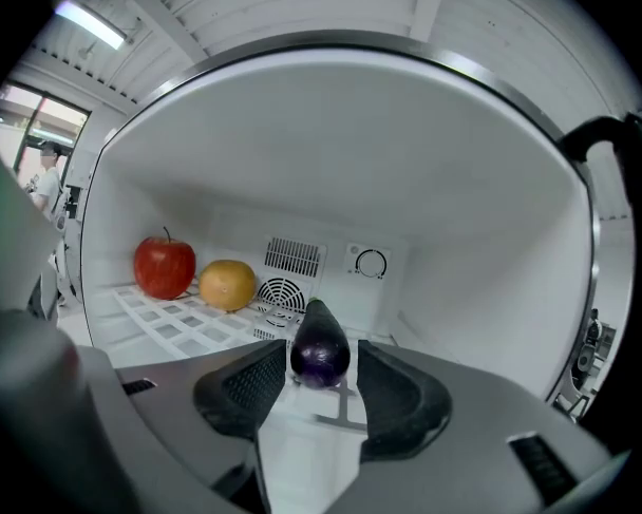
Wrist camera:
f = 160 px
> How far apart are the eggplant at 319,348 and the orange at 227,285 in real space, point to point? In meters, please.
0.118
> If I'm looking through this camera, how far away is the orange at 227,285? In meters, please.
0.149
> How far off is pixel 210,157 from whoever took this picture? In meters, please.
0.096
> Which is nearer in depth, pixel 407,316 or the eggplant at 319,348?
eggplant at 319,348
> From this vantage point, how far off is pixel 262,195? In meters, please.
0.172
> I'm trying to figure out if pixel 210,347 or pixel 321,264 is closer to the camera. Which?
pixel 210,347
